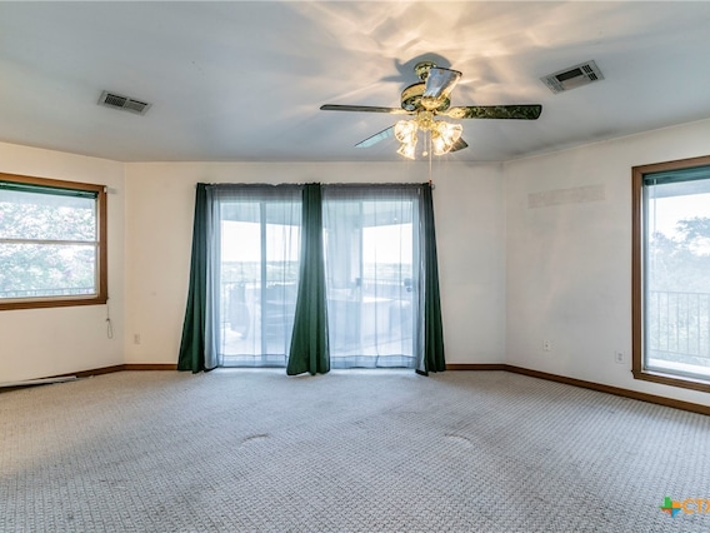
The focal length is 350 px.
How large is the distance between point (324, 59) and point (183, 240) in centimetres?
309

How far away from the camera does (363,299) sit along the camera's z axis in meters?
4.16

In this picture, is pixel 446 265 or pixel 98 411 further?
pixel 446 265

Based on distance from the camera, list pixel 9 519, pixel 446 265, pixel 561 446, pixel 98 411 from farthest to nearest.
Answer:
pixel 446 265 → pixel 98 411 → pixel 561 446 → pixel 9 519

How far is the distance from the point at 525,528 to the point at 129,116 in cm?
387

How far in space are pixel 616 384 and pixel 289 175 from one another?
13.6 feet

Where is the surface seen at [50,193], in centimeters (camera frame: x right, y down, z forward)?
(-327, -79, 389)

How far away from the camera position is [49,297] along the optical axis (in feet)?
12.7

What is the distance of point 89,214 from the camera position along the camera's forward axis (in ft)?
13.6

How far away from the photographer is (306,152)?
3.81 metres

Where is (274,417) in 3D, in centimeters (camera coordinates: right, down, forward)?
(-67, 127, 296)

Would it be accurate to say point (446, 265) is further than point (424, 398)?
Yes

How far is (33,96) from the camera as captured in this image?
8.52 feet

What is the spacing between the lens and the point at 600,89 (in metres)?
2.37

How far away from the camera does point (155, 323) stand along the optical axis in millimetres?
4329

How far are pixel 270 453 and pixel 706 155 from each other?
166 inches

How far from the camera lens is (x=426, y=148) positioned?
3482 mm

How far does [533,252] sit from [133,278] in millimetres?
4785

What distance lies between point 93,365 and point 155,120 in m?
2.93

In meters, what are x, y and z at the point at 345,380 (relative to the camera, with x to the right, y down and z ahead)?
(-0.09, 1.24, 3.81)

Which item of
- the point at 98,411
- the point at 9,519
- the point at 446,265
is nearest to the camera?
the point at 9,519

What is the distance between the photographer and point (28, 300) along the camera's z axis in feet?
12.3
